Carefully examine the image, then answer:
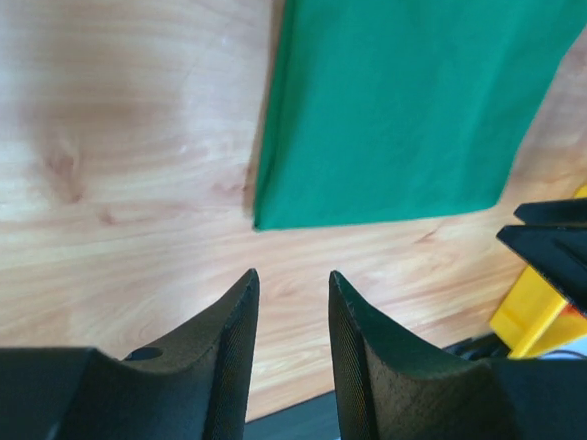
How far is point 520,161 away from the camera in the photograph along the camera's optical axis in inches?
13.71

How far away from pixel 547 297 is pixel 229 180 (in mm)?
424

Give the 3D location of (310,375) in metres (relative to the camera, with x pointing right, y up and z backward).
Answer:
(0.017, -0.158, -0.391)

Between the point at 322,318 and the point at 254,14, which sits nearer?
the point at 254,14

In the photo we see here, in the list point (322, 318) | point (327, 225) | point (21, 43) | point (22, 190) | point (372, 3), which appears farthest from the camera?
point (322, 318)

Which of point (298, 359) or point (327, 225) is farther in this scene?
point (298, 359)

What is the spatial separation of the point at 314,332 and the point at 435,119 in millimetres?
205

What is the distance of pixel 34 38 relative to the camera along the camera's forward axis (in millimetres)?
148

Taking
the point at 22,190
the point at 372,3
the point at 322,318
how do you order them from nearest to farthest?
the point at 22,190
the point at 372,3
the point at 322,318

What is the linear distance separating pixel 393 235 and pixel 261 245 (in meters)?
0.12

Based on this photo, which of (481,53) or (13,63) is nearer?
(13,63)

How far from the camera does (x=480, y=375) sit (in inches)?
1.34

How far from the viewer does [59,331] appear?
225 mm

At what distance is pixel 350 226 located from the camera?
0.29 metres

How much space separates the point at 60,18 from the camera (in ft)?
0.49

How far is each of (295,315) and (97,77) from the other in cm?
22.7

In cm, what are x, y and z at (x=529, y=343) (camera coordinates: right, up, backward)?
(29.1, -15.2, -47.1)

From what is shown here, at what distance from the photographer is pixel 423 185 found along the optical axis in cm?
28.5

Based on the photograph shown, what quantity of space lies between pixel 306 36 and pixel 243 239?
124 mm

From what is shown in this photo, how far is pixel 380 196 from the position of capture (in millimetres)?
270

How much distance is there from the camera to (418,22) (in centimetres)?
21.5

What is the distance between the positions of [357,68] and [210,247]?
13.5cm

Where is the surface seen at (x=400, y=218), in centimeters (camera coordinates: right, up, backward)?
(8.0, 0.1, -29.1)
